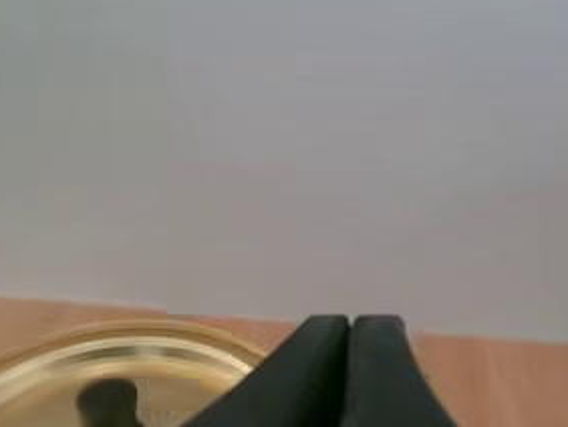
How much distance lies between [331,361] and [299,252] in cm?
41.5

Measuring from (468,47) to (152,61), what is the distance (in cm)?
18.4

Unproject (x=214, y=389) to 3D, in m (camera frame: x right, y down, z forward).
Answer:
(-0.030, 0.080, 0.379)

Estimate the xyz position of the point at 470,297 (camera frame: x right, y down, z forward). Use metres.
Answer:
(0.124, 0.056, 0.515)

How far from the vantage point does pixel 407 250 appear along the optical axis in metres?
0.505

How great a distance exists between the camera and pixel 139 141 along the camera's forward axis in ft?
1.642

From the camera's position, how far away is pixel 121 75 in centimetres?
48.0

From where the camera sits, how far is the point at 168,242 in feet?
1.749

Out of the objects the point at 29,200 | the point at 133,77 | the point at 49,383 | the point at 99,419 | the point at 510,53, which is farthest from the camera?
the point at 29,200

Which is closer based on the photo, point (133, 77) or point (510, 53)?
point (510, 53)

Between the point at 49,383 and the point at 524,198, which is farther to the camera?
the point at 524,198

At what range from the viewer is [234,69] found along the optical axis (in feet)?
1.527

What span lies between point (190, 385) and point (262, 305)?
168 mm

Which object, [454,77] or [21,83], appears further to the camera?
[21,83]

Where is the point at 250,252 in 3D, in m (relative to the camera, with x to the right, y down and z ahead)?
(-0.020, 0.025, 0.526)

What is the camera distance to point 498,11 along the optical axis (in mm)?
420

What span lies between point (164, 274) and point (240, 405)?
46.1 cm

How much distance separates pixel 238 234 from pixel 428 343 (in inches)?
5.65

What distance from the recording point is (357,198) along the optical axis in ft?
1.617

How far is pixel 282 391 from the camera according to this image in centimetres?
9.4

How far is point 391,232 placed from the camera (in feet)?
1.644

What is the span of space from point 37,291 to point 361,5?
29.7 cm

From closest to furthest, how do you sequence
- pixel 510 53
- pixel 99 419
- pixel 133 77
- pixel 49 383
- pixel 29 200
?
pixel 99 419 < pixel 49 383 < pixel 510 53 < pixel 133 77 < pixel 29 200
